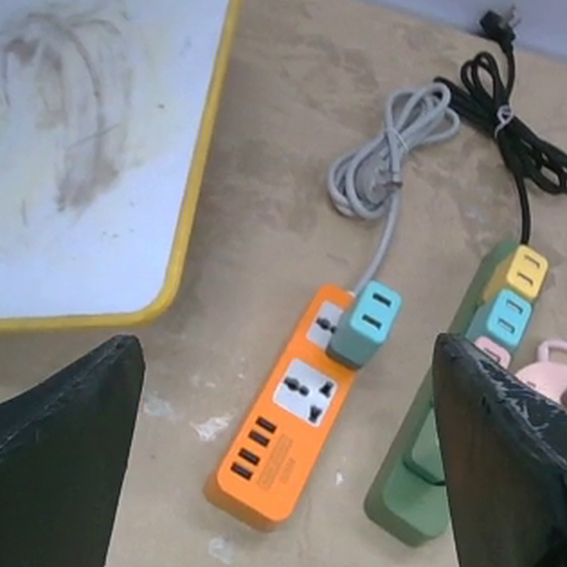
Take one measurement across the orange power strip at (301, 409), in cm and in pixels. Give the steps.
Physical size ≈ 4.9 cm
Edge pixels: (263, 388), (332, 427)
Apparent size = √((332 - 263)² + (427 - 388)²) = 79 px
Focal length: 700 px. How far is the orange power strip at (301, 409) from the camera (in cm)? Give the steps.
Distance = focal length · physical size / apparent size = 700 · 4.9 / 79 = 43.4 cm
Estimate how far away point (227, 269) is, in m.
0.499
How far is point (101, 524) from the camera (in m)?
0.120
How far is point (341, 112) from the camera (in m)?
0.619
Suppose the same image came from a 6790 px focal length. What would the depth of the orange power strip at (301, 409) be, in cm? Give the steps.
Distance = focal length · physical size / apparent size = 6790 · 4.9 / 79 = 421.2 cm
